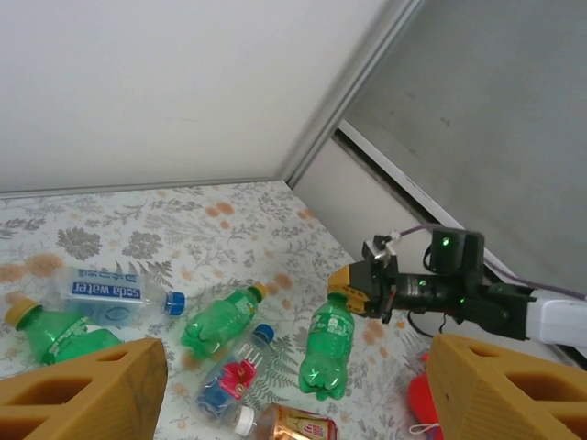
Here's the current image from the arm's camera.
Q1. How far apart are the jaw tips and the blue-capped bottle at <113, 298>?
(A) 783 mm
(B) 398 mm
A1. B

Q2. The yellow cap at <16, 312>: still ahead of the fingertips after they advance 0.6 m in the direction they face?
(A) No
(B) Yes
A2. A

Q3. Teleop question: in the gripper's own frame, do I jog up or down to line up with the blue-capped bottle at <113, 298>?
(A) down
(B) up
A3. A

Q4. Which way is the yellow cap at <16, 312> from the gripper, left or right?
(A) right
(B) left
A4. B

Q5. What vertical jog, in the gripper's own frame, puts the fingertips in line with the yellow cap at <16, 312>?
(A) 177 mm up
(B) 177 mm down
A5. B

